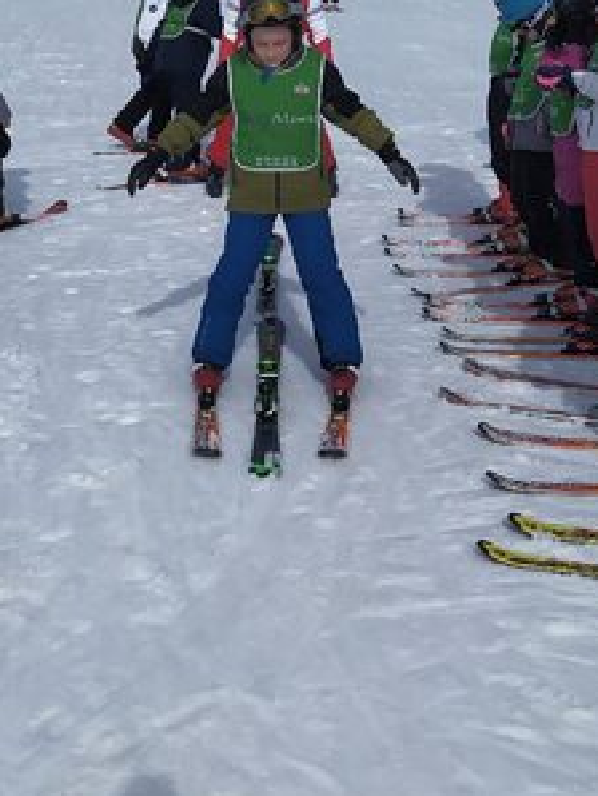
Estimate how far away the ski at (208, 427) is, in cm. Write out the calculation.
Opposite edges: (206, 394), (206, 459)
Real span ≈ 30.1 cm
Span in pixels = 459 - 394 = 65 px
Focal length ≈ 1090 px
Depth = focal length · real span / span in pixels = 1090 · 30.1 / 65 = 504.8 cm
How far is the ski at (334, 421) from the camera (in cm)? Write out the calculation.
Opposite edges: (342, 389), (332, 461)
Real span ≈ 33.6 cm
Span in pixels = √((342 - 332)² + (461 - 389)²) = 73 px
Depth = focal length · real span / span in pixels = 1090 · 33.6 / 73 = 501.7 cm
